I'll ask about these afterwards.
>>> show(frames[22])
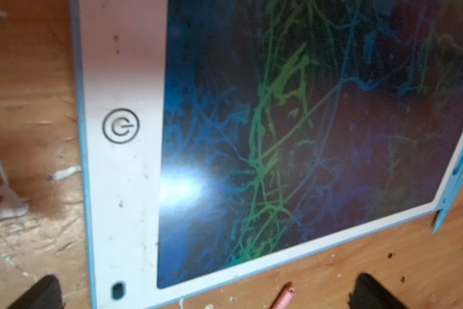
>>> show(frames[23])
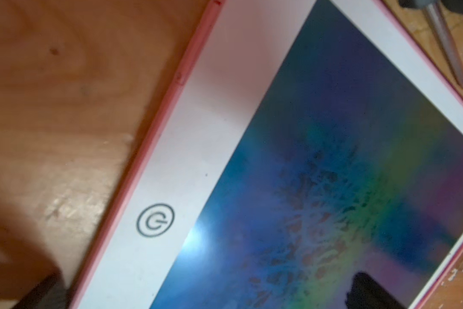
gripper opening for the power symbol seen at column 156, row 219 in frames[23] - 1.4 centimeters
